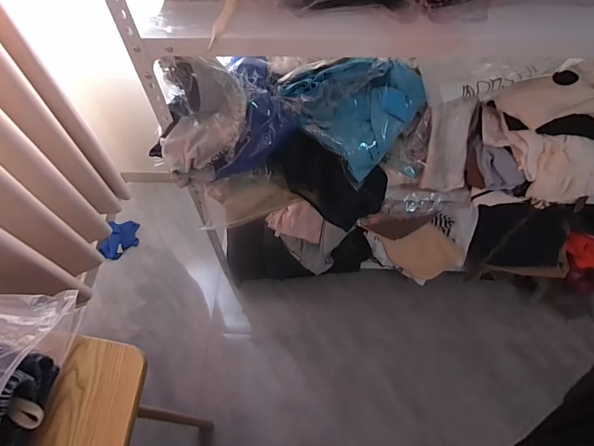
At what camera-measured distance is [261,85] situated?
779mm

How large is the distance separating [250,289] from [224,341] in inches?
8.14

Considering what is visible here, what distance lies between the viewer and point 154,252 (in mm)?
1610

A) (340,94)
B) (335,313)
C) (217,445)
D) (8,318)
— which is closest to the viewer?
(8,318)

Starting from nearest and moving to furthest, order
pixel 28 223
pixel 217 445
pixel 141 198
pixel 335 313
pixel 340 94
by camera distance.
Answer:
pixel 340 94 < pixel 28 223 < pixel 217 445 < pixel 335 313 < pixel 141 198

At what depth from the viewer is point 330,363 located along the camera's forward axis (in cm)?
126.0

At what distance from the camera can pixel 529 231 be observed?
1.278 meters

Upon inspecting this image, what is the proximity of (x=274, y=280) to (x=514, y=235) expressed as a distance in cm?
89.6

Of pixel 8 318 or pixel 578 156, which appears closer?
pixel 8 318

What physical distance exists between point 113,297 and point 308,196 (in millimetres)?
1058

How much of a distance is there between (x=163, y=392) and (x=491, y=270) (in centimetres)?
122.8

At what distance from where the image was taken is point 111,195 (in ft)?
4.245

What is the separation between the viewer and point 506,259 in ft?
4.377

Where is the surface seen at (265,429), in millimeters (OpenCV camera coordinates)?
(-103, 667, 1175)

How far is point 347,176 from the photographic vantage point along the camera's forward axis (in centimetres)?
79.8

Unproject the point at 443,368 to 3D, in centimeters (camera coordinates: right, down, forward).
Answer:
(52.9, 52.3, 130.5)

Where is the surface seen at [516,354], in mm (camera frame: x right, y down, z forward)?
(796, 479, 1316)

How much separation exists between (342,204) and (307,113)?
0.706 feet

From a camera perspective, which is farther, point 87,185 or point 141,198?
point 141,198

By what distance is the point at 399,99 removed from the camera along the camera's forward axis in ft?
2.488

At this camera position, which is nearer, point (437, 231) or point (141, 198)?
point (437, 231)

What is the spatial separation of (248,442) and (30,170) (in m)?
1.026

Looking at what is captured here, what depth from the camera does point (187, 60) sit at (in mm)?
651
